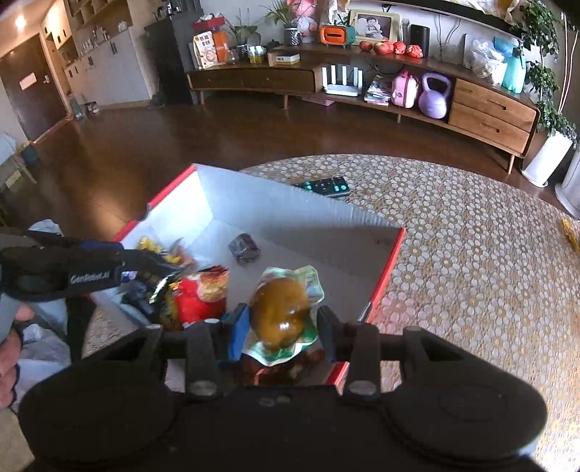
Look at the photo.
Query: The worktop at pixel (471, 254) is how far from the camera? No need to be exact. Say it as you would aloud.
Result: thirty-three centimetres
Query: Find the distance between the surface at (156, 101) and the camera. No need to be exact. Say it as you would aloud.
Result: two hundred twenty-five centimetres
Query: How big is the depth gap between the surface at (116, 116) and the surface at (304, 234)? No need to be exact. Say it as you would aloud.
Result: two hundred eighteen centimetres
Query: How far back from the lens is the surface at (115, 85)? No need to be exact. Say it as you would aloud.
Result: two hundred forty centimetres
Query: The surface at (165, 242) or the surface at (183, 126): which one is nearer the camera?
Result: the surface at (165, 242)
